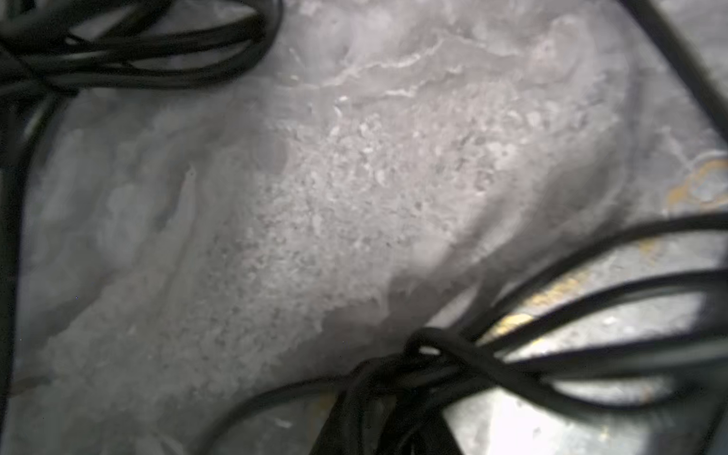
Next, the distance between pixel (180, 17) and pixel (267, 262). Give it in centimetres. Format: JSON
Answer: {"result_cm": 6.7}
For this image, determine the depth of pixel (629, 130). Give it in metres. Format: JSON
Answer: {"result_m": 0.079}
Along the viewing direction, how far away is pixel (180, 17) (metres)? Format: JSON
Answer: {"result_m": 0.092}
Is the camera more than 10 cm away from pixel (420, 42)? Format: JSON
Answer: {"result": false}
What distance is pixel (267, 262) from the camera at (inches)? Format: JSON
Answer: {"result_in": 3.7}
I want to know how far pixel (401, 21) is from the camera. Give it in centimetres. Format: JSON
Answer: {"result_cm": 8.5}
